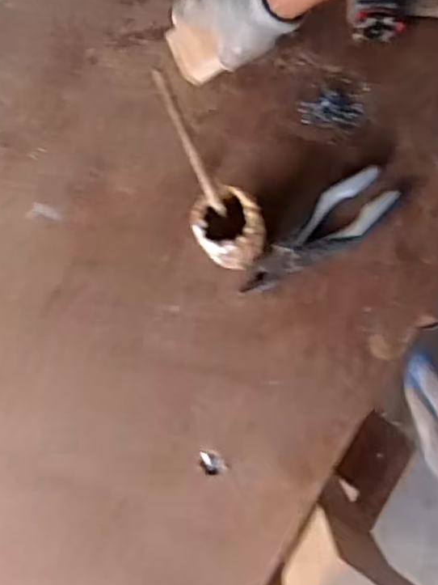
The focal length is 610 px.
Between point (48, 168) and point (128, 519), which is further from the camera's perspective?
point (48, 168)

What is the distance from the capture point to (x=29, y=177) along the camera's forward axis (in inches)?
27.86

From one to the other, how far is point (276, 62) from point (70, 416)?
44.0 centimetres

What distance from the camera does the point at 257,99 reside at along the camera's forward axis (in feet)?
2.269

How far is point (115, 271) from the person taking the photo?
67.0 cm

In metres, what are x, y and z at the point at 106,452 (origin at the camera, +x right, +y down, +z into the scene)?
(-0.105, 0.141, 0.654)

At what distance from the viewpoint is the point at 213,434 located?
645mm

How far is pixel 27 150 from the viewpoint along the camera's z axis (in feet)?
2.340

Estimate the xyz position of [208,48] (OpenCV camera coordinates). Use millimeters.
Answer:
(-12, -268, 633)

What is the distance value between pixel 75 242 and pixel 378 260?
0.326 metres

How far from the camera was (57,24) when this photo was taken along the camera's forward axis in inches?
28.65

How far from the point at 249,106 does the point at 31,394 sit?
381mm

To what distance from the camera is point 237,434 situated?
25.26 inches

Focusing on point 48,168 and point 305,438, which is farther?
point 48,168

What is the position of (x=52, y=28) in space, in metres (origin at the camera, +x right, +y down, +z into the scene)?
(-0.209, -0.330, 0.728)

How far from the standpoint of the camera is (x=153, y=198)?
68.3 cm

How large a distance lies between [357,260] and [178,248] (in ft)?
0.621

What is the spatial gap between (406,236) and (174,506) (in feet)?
1.128

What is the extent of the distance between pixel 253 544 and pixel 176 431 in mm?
118

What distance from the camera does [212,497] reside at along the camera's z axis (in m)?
0.635
